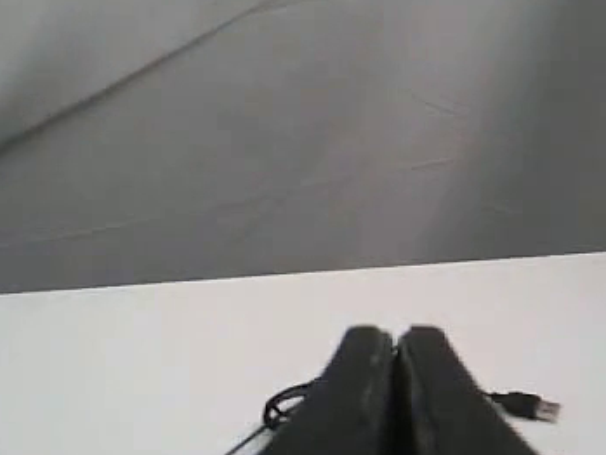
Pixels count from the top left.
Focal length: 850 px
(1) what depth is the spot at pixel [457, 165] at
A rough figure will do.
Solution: Estimated at 1050 mm.
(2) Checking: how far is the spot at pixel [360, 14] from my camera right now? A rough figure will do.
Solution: That's 998 mm.
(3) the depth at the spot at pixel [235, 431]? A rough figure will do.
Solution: The depth is 513 mm.
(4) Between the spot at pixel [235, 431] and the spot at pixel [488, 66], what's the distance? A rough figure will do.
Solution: That's roughly 635 mm.
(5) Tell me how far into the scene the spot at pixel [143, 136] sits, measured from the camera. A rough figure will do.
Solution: Looks like 1104 mm.
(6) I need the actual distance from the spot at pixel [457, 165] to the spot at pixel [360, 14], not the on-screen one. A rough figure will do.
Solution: About 221 mm.
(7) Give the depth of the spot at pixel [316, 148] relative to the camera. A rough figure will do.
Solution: It's 1071 mm away.
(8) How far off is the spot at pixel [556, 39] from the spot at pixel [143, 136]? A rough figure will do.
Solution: Best guess: 525 mm.
